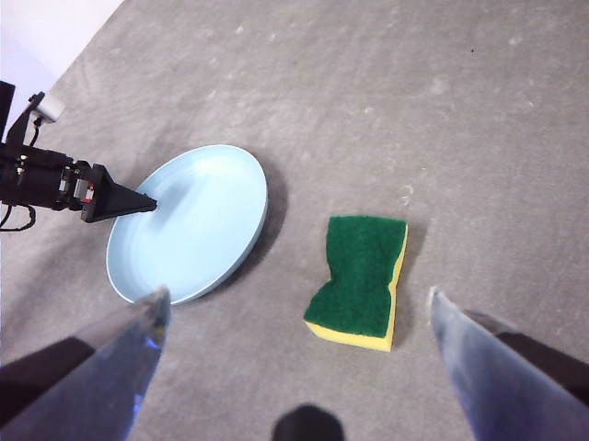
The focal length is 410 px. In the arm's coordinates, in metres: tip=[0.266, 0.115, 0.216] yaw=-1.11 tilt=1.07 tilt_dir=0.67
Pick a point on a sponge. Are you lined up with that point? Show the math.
Sponge: pixel (358, 278)
Spot straight below the gripper: (403, 431)
Offset right in the image ≈ -0.013 m
Offset up in the image ≈ 0.099 m
Image right, in the arm's axes = (cos(yaw), sin(yaw)) = (cos(-1.11), sin(-1.11)) = (0.445, -0.896)
Image up, in the arm's axes = (-sin(yaw), cos(yaw)) = (0.896, 0.445)
Move = offset right × image right + offset up × image up = -0.013 × (0.445, -0.896) + 0.099 × (0.896, 0.445) = (0.083, 0.056) m
Target = tip + move = (0.266, 0.115) + (0.083, 0.056) = (0.349, 0.171) m
Distance to move = √(0.083² + 0.056²) = 0.100 m
Lined up (within 0.02 m)? 0.100 ≥ 0.02, so no
